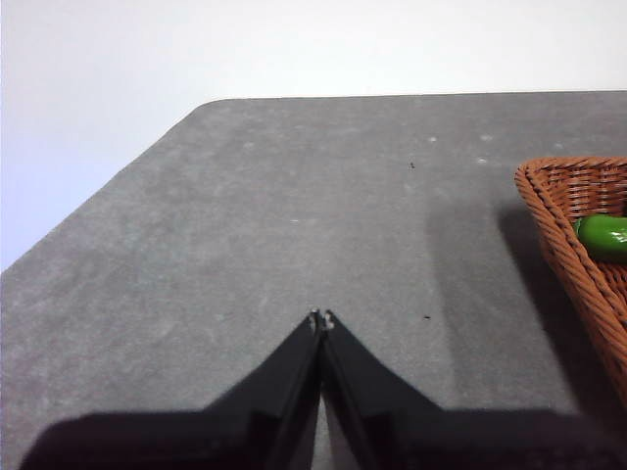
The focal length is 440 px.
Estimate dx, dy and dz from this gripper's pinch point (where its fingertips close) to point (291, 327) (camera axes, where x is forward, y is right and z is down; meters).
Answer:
(0.166, -0.020, 0.035)

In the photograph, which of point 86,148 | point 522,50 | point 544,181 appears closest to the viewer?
point 544,181

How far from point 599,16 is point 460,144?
34.0cm

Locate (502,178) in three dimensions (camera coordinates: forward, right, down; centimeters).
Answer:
(46.4, 18.8, -5.9)

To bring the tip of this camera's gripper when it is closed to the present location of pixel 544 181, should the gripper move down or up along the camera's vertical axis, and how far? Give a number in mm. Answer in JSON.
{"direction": "up", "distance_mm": 68}

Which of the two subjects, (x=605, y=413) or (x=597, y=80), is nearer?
(x=605, y=413)

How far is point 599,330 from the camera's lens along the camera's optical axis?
0.686 ft

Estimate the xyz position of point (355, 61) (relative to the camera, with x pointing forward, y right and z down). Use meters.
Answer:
(0.718, 0.055, -0.281)

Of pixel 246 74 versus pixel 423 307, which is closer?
pixel 423 307

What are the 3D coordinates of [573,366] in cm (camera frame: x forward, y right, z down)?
(26.0, 14.7, 7.6)

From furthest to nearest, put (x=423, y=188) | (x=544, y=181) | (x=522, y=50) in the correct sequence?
(x=522, y=50)
(x=423, y=188)
(x=544, y=181)

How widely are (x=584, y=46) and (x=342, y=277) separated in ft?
1.991

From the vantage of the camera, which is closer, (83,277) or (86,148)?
(83,277)

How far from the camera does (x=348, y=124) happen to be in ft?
2.093

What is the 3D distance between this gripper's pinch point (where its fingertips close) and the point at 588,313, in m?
0.158

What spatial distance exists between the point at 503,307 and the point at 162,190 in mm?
363

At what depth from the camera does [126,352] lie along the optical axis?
0.288 m

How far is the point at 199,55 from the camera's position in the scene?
2.399ft

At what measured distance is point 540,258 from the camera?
34.7cm

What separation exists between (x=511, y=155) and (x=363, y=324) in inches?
12.85

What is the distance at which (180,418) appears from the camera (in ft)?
0.185

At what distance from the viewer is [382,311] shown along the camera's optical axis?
1.005 ft

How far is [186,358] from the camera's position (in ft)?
0.922

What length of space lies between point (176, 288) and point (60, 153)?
2.125 ft

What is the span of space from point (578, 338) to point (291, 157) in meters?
0.370

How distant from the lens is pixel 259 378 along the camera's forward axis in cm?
9.0

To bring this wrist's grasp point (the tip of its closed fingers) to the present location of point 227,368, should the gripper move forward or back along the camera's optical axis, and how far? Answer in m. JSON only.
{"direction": "forward", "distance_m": 0.140}
